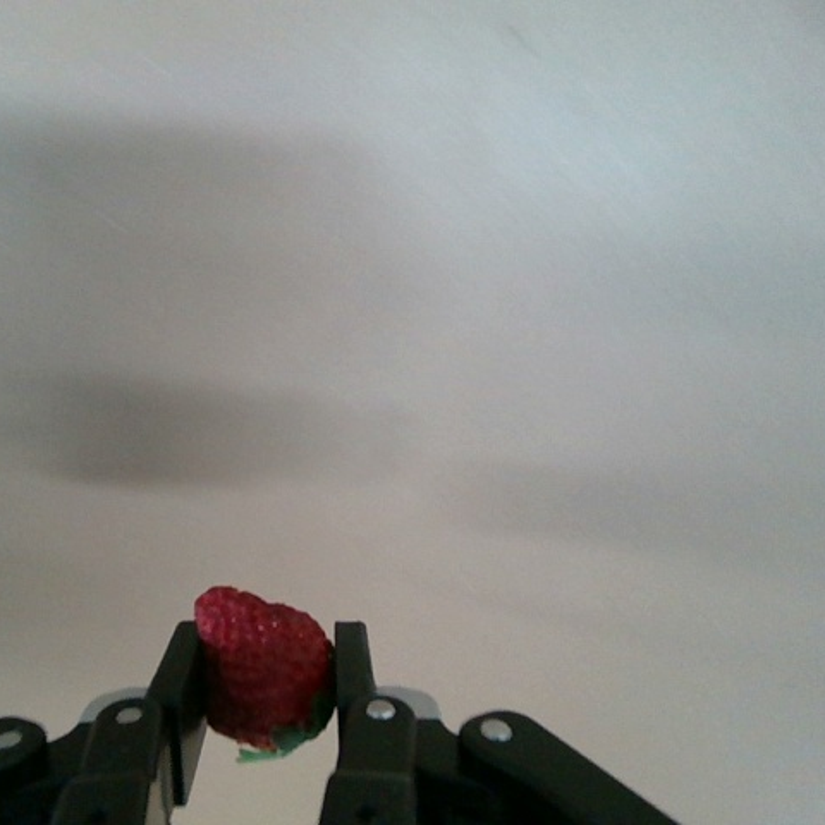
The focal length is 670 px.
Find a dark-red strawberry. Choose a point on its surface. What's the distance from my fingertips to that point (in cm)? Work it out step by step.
Where the fingertips would meet: pixel (271, 657), depth ≈ 16.4 cm
Dark-red strawberry: pixel (265, 667), depth ≈ 13.8 cm
Forward = object depth - fingertip depth = 13.8 - 16.4 = -2.6 cm
Right of the fingertips ≈ 0.0 cm
Down from the fingertips ≈ -0.7 cm
Distance = √(forward² + right² + down²) = √((-2.6)² + 0.0² + (-0.7)²) = 2.7 cm
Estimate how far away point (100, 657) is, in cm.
31.4
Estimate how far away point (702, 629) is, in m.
0.31
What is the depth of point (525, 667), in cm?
31.6
